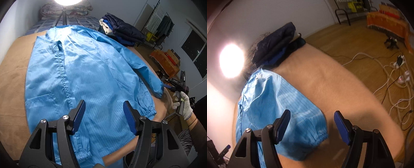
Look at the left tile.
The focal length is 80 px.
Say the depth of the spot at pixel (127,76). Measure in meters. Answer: 0.321
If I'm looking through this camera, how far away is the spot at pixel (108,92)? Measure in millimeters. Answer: 264
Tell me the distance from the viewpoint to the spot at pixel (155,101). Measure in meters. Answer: 0.327
